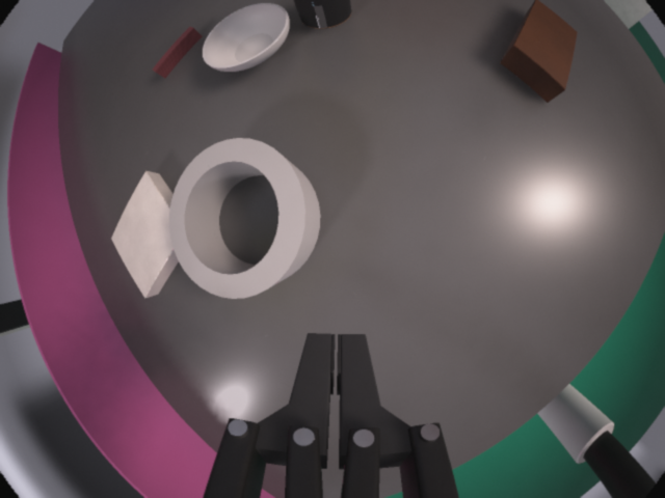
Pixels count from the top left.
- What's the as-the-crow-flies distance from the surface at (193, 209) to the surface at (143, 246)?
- ~3.6 inches
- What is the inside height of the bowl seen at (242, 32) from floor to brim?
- ~1.1 inches
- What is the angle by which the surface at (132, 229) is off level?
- ~0°
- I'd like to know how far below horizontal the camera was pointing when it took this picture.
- ~81°
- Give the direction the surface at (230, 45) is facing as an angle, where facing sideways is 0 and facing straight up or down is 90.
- ~55°
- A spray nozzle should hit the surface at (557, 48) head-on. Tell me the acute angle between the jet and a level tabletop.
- ~90°
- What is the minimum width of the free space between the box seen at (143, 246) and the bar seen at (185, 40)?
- ~5.2 inches
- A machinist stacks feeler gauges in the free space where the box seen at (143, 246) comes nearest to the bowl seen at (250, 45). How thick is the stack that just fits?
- ~4.7 inches
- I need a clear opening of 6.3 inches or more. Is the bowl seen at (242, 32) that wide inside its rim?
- no
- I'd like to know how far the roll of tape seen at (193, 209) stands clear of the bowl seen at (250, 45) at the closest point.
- ~3.3 inches
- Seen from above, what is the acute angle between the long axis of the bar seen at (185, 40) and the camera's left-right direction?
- ~48°
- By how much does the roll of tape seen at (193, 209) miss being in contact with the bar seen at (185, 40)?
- ~7.1 inches
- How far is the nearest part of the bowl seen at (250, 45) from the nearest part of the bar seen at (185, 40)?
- ~2.1 inches
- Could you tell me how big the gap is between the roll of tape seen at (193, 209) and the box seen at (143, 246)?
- ~0.2 inches
